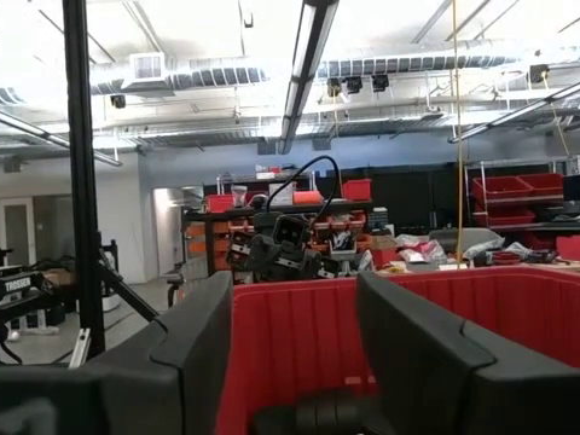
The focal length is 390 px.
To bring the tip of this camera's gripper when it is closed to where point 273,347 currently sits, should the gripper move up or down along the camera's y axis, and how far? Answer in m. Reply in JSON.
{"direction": "down", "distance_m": 0.152}

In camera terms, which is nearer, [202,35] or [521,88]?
[202,35]

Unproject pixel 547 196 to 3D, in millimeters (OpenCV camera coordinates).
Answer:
(2934, -241, 4720)

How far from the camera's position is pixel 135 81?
3.742m

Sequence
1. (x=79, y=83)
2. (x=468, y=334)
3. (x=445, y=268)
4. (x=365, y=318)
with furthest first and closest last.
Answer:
(x=445, y=268) > (x=79, y=83) > (x=365, y=318) > (x=468, y=334)

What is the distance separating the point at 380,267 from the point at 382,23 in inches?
98.94

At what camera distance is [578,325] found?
1.548 ft

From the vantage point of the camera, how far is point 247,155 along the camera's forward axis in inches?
225.89

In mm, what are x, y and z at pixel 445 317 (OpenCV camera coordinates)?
(30, 19, 78)

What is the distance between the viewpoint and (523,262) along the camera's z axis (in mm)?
2539

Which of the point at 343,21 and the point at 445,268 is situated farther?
the point at 343,21

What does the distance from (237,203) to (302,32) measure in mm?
1163

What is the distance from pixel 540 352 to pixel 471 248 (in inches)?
94.99

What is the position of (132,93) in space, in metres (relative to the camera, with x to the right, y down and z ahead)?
(-1.667, -1.307, 3.978)

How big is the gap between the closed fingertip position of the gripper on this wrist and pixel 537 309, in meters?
0.532

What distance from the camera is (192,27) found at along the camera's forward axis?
3.614 m

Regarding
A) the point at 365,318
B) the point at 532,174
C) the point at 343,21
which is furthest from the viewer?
the point at 532,174

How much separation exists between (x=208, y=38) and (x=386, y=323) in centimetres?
420.8

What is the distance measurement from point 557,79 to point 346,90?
2453 mm

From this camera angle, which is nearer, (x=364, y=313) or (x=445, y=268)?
(x=364, y=313)

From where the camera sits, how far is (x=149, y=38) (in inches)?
142.32

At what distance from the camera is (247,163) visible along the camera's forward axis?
5715 millimetres

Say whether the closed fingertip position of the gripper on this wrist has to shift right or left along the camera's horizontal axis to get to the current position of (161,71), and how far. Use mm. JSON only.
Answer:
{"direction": "left", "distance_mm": 1273}

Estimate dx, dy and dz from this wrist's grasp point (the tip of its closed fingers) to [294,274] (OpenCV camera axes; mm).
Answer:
(4, 70, 502)

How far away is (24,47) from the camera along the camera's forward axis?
3.494 meters

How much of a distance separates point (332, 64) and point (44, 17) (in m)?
2.700

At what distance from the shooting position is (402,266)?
2547 mm
